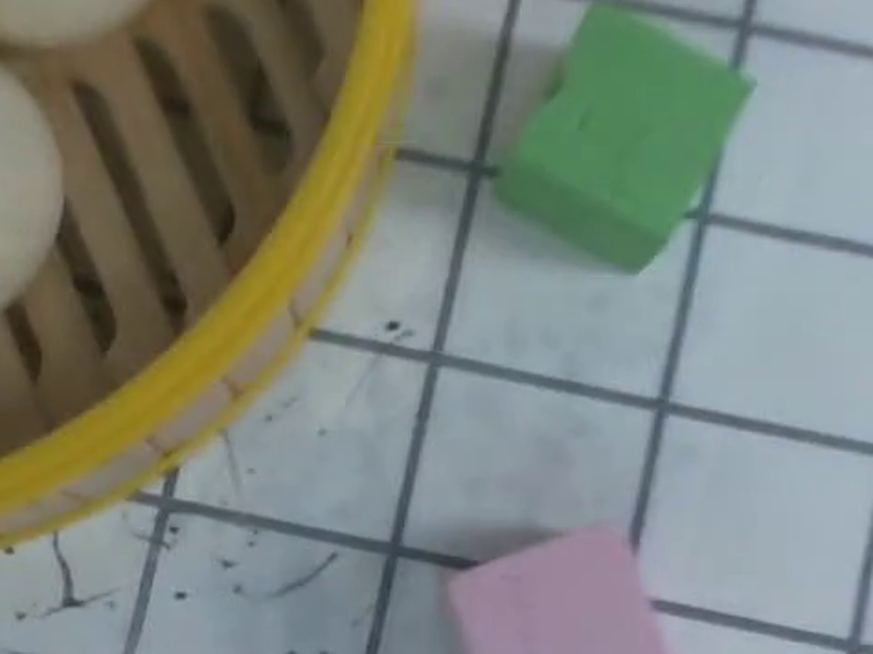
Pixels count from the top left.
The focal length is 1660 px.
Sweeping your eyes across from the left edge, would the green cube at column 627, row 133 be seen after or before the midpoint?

after

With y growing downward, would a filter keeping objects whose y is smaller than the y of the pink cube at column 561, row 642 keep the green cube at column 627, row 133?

yes

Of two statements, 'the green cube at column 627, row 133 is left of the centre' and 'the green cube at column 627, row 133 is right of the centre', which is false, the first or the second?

the first

